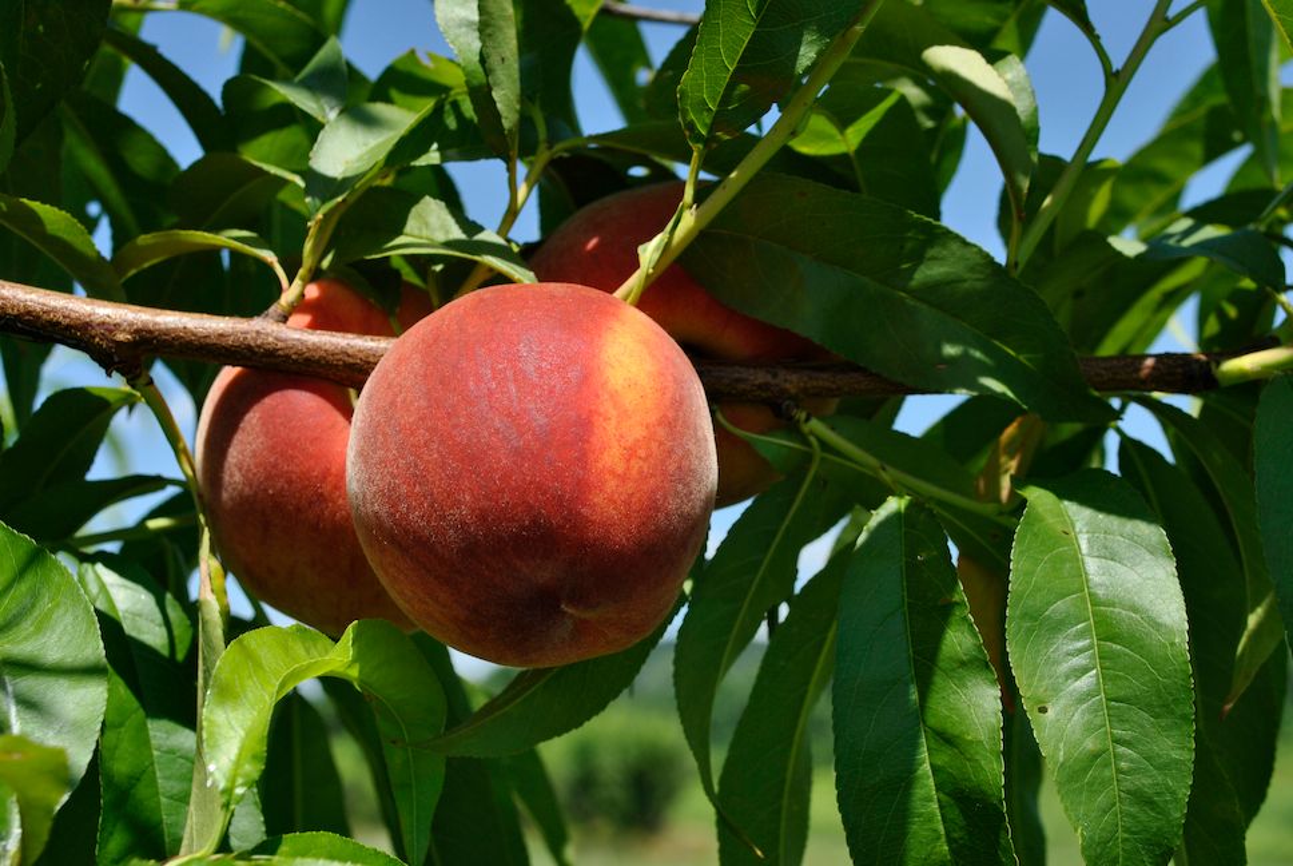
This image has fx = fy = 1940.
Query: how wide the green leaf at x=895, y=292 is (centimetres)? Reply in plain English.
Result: The span of the green leaf at x=895, y=292 from edge to edge is 3.5 cm.
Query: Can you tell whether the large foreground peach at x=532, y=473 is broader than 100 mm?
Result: No.
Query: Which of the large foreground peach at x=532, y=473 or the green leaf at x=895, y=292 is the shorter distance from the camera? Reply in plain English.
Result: When the large foreground peach at x=532, y=473 and the green leaf at x=895, y=292 are compared by distance to the camera, the closer is the large foreground peach.
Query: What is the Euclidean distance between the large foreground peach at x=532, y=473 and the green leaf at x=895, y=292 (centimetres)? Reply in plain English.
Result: The segment joining the large foreground peach at x=532, y=473 and the green leaf at x=895, y=292 has a length of 11.4 cm.
